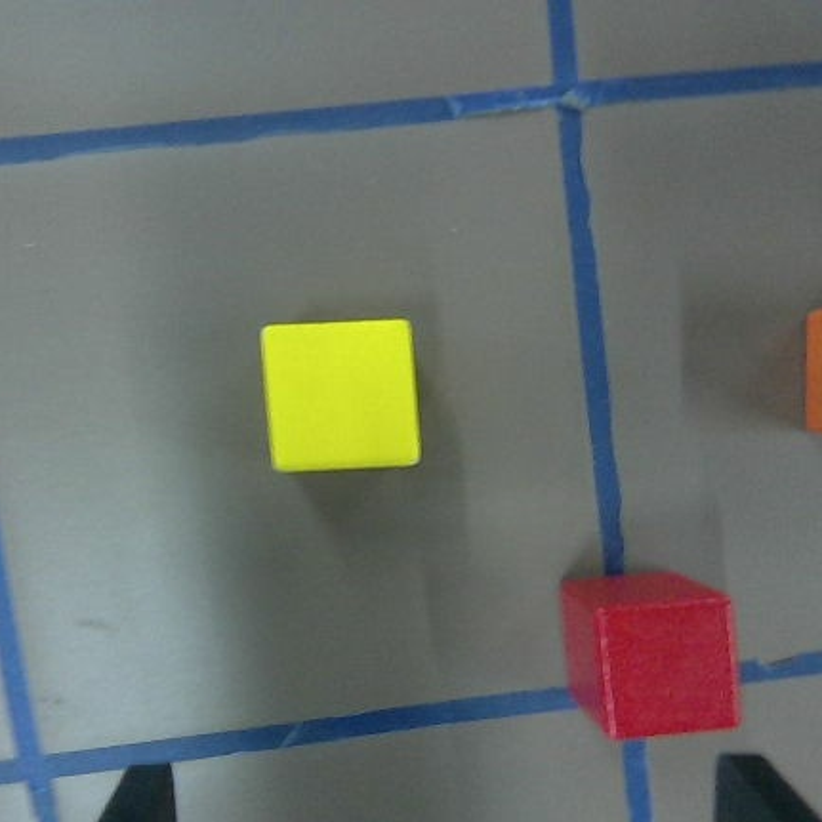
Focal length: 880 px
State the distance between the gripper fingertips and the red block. 171 mm
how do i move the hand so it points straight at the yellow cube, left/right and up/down 25 mm left; 70 mm up
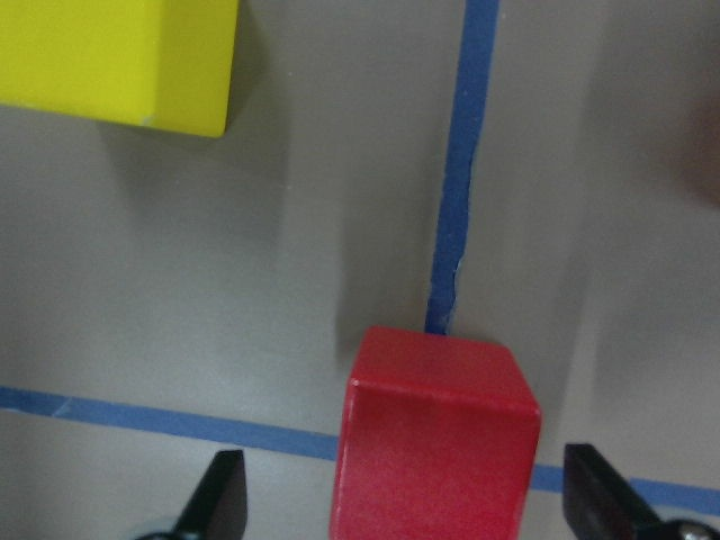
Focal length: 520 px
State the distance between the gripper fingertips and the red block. 37 mm
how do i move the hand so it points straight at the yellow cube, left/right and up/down 65 mm left; 110 mm up
